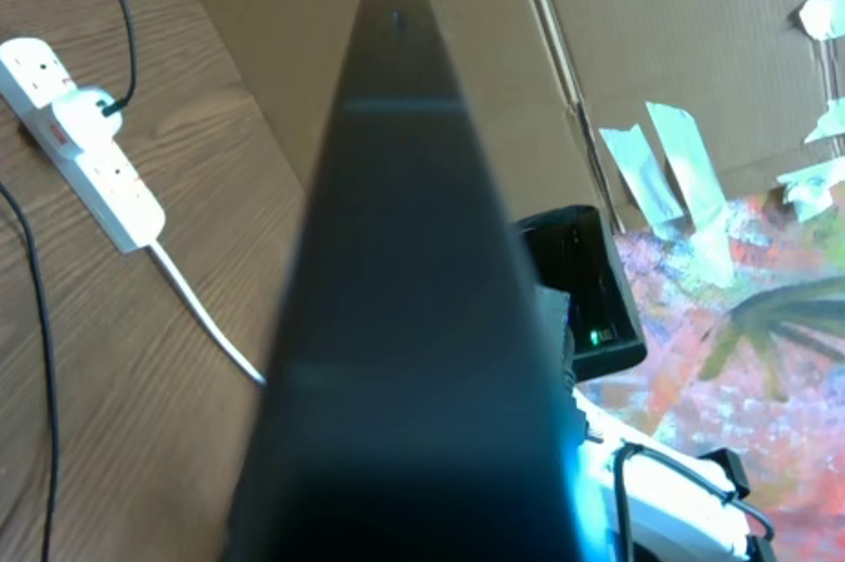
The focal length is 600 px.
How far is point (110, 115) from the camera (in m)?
0.533
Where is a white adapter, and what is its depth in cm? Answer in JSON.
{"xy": [57, 108], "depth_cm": 49.5}
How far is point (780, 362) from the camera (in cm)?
100.7
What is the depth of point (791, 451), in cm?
110.0
